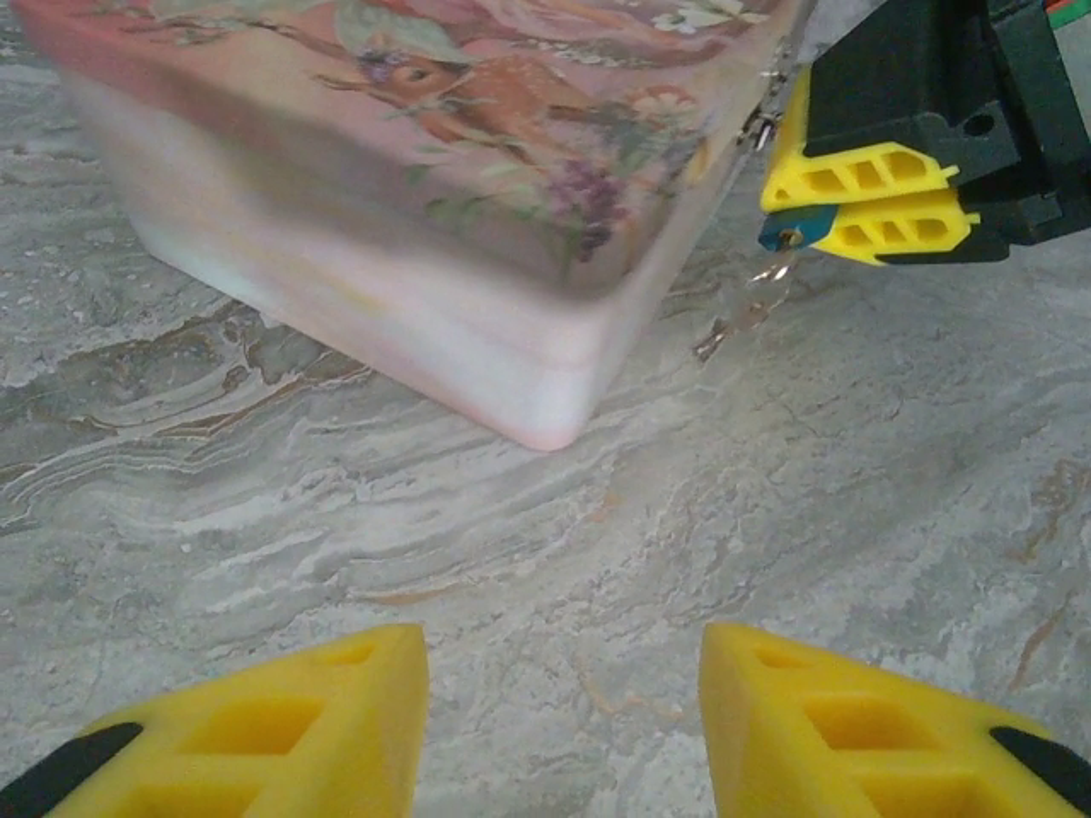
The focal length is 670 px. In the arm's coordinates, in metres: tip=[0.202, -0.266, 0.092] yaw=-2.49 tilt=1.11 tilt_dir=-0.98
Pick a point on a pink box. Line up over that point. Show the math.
Pink box: at (394, 205)
Going straight down, the gripper lands at: (523, 765)
Gap right in the image ≈ -0.039 m
Gap up in the image ≈ 0.104 m
Image right, in the arm's axes = (cos(yaw), sin(yaw)) = (cos(-2.49), sin(-2.49)) = (-0.795, -0.606)
Image up, in the arm's axes = (-sin(yaw), cos(yaw)) = (0.606, -0.795)
Move = gap right × image right + gap up × image up = -0.039 × (-0.795, -0.606) + 0.104 × (0.606, -0.795) = (0.094, -0.059) m
Goal = tip + move = (0.202, -0.266) + (0.094, -0.059) = (0.296, -0.325) m
Length of the move = √(0.094² + (-0.059)²) = 0.111 m
Lined up before the move (within 0.02 m)? 0.111 ≥ 0.02, so no
